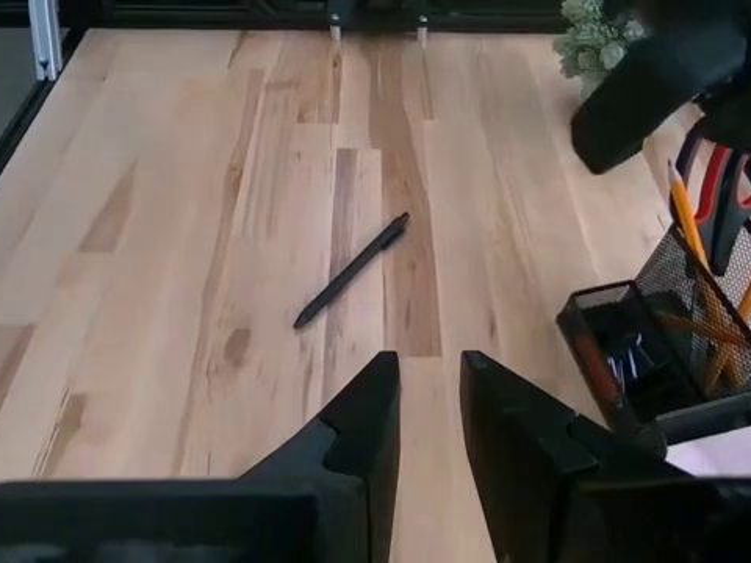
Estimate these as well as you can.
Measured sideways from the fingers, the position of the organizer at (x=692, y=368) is 190 millimetres right.
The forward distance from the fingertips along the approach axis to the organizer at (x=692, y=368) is 198 millimetres.
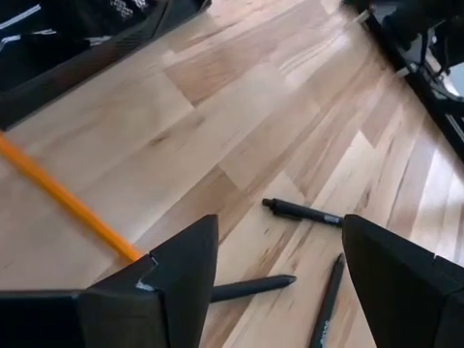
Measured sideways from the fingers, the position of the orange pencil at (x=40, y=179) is 131 millimetres left.
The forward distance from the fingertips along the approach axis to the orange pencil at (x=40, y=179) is 63 millimetres.
